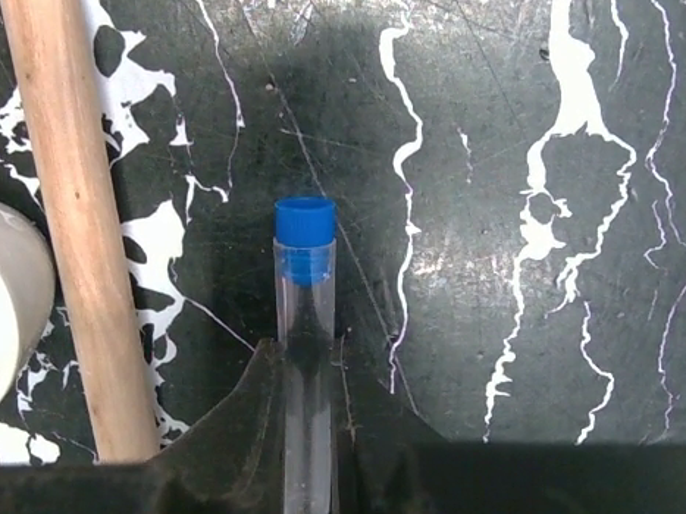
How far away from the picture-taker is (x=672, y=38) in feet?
0.444

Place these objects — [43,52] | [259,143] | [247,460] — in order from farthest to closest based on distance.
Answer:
[259,143], [43,52], [247,460]

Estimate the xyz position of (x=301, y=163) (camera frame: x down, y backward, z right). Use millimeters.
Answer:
(-20, -140, -9)

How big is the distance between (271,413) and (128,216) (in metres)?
0.067

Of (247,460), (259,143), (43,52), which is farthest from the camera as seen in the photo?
(259,143)

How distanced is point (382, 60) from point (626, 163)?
0.058m

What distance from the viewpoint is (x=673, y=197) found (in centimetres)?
14.5

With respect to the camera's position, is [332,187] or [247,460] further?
[332,187]

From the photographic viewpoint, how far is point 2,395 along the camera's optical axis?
0.112 metres

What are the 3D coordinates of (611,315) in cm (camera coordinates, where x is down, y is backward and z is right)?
(1.4, -15.2, 6.4)

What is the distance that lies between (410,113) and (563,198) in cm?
4.0

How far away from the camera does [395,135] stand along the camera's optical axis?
0.139m

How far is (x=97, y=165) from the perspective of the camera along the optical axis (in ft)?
0.417

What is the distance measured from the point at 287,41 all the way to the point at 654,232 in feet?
0.304

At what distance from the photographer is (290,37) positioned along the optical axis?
132 millimetres

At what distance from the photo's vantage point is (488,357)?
0.155m

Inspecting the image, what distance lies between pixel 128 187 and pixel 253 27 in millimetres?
44

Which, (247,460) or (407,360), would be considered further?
(407,360)

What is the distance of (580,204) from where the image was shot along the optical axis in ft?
0.475

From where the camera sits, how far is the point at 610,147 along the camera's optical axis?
141mm

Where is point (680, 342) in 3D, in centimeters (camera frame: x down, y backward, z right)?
(2.1, -15.5, 8.1)

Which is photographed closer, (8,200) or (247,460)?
(247,460)

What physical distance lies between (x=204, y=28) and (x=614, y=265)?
0.345 feet
